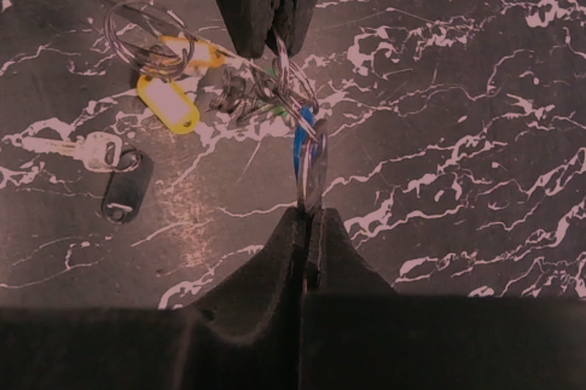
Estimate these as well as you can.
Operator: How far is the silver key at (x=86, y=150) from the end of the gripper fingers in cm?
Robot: 22.2
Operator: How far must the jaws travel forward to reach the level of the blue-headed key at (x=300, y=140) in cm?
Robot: 1.0
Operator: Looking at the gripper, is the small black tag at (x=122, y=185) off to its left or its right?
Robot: left
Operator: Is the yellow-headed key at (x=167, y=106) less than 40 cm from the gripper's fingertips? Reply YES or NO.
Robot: YES.
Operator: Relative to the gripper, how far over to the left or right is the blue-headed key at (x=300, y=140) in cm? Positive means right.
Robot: -0.2
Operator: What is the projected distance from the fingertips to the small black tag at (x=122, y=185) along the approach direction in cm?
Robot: 11.5
